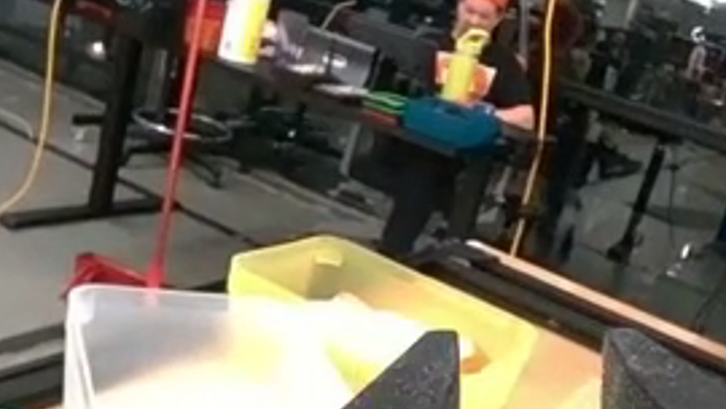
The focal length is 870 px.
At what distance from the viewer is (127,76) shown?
3.063 metres

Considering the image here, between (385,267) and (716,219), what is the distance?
10.320ft

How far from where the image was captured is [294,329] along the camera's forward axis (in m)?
0.523

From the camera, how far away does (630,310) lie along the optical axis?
874 millimetres

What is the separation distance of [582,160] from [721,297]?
0.806 m

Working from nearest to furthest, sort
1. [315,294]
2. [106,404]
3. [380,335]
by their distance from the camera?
[106,404], [380,335], [315,294]

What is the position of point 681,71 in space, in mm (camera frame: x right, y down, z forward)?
(1284, -536, 3398)

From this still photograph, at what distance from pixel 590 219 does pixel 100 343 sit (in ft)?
10.780

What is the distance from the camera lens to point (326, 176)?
3691 mm

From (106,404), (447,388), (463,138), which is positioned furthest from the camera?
(463,138)

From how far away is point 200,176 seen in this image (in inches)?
147.90

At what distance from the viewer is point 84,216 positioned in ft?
9.989

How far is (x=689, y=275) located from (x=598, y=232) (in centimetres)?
41.6

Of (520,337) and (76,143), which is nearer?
(520,337)

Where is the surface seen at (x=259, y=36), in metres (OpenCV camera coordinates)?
(-0.294, -0.488, 2.575)

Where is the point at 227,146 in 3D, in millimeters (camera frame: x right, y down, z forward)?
(-568, -246, 3785)

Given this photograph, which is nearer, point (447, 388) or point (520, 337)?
point (447, 388)

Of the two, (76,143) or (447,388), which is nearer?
(447,388)

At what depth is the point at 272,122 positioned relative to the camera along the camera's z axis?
12.308ft

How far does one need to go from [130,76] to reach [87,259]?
729mm

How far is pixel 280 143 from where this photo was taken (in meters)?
3.723

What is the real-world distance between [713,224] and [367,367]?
3249 millimetres

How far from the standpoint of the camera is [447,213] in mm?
2412
